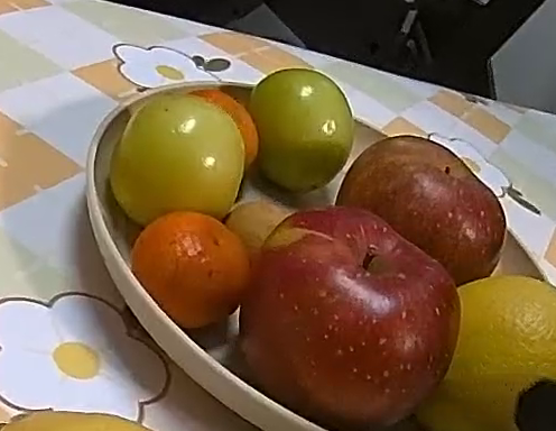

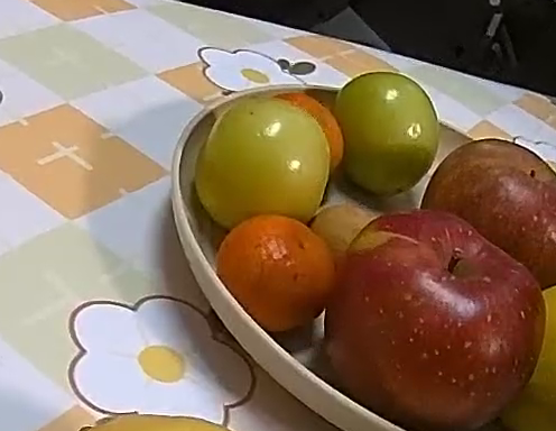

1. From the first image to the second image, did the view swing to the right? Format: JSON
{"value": "no"}
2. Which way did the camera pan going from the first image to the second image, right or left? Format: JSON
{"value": "left"}
